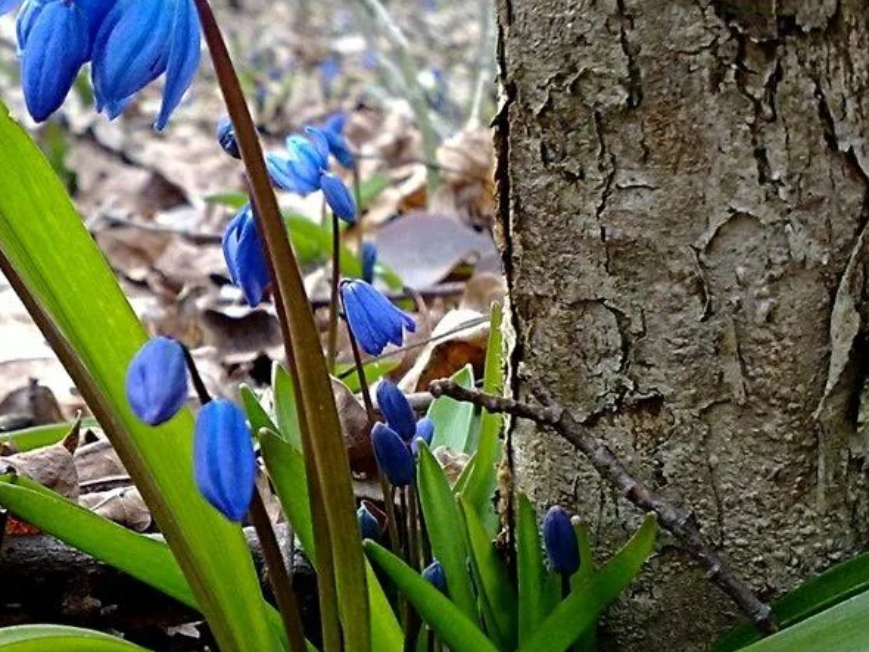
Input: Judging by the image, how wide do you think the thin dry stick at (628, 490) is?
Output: roughly 0.2 centimeters
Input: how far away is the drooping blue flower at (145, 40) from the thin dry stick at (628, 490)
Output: About 8.3 centimeters, straight-line.
